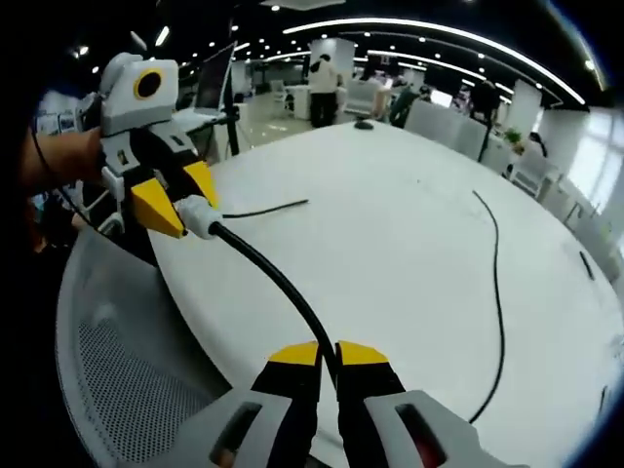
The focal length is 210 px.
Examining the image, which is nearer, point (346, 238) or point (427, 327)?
point (427, 327)

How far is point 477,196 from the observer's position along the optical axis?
19.68 inches

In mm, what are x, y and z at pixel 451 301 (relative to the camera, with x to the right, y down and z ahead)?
(199, 91, 258)

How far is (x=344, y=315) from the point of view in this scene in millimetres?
248

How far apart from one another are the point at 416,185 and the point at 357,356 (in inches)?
20.42

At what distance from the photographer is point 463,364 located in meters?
0.187

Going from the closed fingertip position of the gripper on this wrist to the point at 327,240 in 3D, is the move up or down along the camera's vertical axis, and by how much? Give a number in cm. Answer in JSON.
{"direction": "up", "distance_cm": 6.4}

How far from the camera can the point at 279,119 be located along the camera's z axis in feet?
12.754

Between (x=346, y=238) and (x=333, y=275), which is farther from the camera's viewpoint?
(x=346, y=238)

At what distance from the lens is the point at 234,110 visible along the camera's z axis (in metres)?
0.594

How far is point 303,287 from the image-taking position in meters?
0.277

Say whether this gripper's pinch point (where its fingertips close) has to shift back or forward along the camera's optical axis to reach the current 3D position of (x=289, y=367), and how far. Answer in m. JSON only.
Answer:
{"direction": "back", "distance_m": 0.052}

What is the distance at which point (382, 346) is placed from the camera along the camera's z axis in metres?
0.218

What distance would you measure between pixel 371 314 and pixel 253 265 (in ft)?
0.602

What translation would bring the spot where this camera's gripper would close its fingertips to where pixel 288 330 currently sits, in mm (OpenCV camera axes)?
(-44, 45, 107)

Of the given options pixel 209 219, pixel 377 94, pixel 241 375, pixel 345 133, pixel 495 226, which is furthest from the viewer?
pixel 377 94

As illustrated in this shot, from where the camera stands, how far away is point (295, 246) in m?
0.330

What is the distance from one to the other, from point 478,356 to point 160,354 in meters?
0.419

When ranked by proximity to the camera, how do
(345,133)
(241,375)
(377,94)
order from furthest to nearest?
(377,94) → (345,133) → (241,375)

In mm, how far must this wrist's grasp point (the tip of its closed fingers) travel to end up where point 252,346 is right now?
138

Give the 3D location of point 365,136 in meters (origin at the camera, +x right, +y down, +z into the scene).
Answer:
(0.189, -0.452, 0.786)

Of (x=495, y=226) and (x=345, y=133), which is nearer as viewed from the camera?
(x=495, y=226)

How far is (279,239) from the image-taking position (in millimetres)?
340

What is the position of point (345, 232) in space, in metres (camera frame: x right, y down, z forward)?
(0.043, -0.016, 0.357)

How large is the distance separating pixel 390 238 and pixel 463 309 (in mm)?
177

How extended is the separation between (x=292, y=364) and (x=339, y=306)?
0.616 feet

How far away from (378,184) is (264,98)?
5.395 metres
